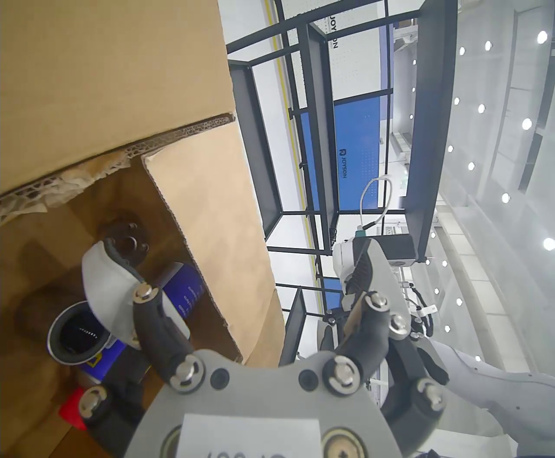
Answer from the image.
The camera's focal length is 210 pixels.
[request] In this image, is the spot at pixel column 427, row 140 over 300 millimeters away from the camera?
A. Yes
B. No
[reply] A.
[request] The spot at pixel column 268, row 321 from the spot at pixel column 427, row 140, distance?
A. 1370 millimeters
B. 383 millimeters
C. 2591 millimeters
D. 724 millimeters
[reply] D.
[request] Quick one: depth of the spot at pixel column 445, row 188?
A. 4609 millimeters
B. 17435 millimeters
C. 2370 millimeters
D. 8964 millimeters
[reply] A.
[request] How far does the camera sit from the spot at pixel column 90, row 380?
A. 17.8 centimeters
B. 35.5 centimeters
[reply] A.
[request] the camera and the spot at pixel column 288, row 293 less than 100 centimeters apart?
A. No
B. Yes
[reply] A.
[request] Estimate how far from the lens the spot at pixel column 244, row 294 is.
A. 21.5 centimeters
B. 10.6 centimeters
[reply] A.
